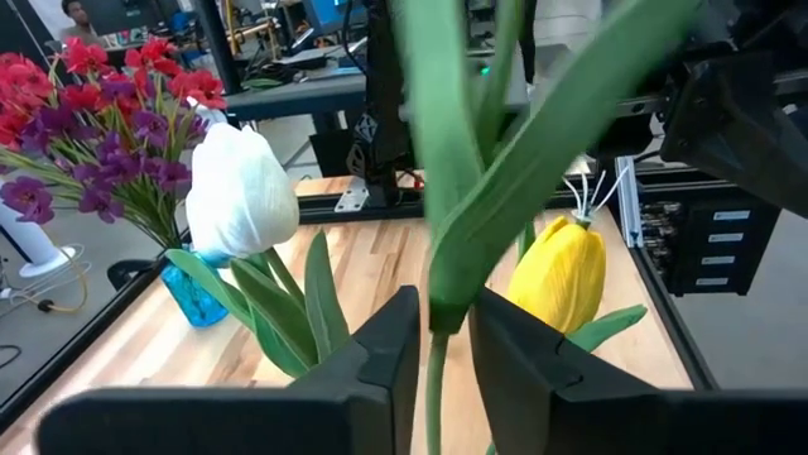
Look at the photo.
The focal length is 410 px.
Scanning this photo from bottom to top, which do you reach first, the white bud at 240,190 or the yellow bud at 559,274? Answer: The yellow bud
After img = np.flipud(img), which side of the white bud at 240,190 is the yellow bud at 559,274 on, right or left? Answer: Right
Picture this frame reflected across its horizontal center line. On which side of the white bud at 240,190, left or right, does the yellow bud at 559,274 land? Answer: Right
